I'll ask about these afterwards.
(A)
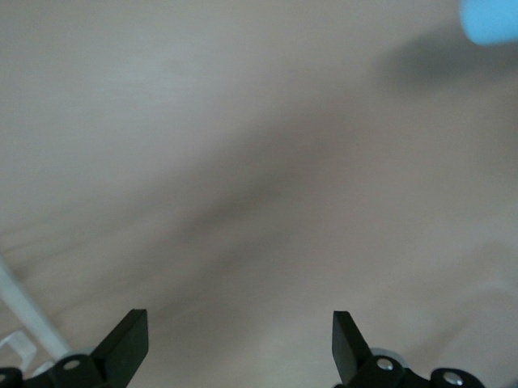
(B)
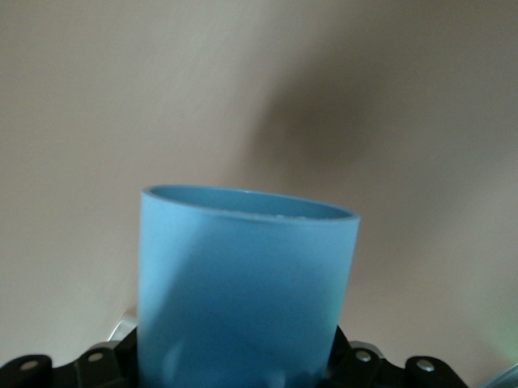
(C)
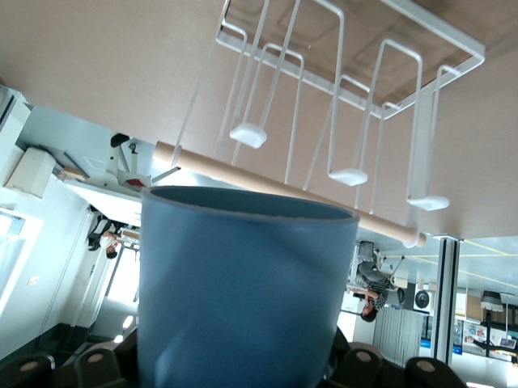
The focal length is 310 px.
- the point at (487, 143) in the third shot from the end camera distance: 54.0 cm.
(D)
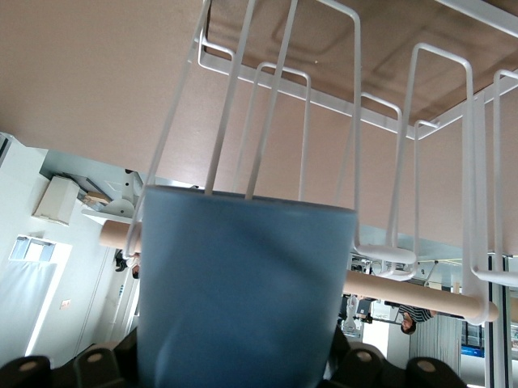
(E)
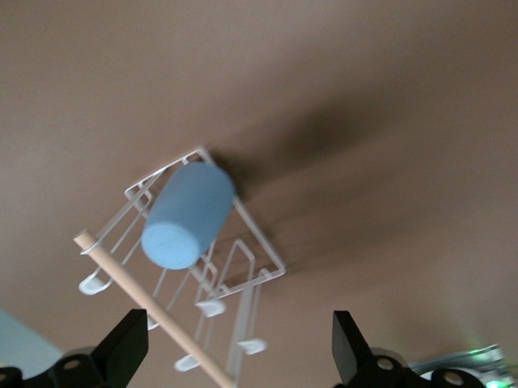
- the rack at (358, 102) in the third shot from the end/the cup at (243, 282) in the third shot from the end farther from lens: The rack.
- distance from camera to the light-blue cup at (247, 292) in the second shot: 8.4 cm.
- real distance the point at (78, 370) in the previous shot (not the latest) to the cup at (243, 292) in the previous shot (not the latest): 5.8 cm.
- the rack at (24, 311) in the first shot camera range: 42.8 cm.
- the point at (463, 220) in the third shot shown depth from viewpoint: 74.2 cm.
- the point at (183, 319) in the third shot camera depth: 8.7 cm.
